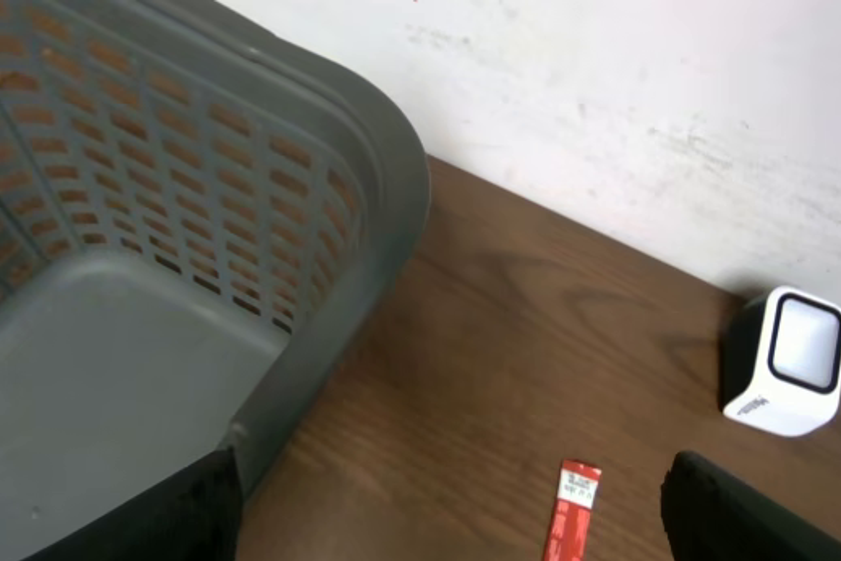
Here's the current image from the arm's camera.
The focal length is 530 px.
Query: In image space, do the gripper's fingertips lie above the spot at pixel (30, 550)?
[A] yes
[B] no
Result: A
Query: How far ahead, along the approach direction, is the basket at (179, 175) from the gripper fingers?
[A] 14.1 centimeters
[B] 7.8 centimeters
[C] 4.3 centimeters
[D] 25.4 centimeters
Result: D
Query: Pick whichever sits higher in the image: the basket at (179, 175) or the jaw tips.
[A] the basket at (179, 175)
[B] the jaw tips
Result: A
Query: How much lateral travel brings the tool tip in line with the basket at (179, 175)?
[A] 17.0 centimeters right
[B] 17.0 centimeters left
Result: B
